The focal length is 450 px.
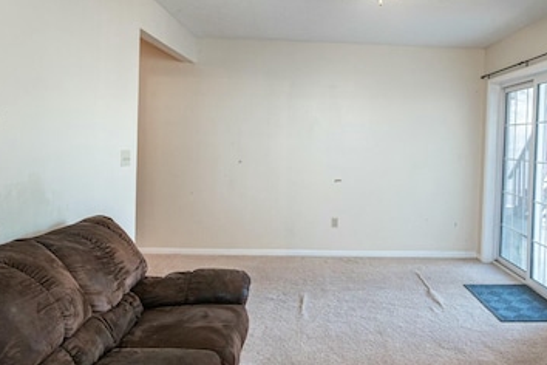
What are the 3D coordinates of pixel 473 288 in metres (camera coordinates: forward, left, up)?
(4.02, -1.87, -0.98)

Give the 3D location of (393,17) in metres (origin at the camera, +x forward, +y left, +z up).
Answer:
(3.80, -1.08, 1.48)

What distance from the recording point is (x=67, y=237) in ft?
7.45

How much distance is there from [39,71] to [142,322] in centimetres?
130

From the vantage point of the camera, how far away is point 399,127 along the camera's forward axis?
5.03 metres

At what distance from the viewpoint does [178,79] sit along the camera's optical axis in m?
5.16

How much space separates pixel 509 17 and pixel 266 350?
3.27 m

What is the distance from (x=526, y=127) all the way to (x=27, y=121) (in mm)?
4226

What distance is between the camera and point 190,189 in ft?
17.3

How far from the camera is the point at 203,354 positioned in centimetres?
194

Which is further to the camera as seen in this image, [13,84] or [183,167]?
[183,167]

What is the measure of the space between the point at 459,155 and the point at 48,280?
440cm

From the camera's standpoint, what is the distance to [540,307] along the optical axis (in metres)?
3.53

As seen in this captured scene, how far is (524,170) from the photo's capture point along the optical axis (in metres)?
4.30

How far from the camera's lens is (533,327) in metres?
3.15

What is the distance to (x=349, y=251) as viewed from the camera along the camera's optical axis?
519cm

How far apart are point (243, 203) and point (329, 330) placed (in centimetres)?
229

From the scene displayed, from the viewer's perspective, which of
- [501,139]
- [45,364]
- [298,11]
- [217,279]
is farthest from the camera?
[501,139]

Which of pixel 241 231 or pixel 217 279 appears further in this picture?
pixel 241 231

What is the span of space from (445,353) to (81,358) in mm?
2093

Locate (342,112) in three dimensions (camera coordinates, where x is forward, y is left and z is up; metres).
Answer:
(5.07, -0.81, 0.82)

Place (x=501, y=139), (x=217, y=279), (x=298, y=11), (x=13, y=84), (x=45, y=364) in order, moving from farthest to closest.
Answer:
(x=501, y=139) → (x=298, y=11) → (x=217, y=279) → (x=13, y=84) → (x=45, y=364)

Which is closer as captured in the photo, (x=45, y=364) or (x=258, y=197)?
(x=45, y=364)
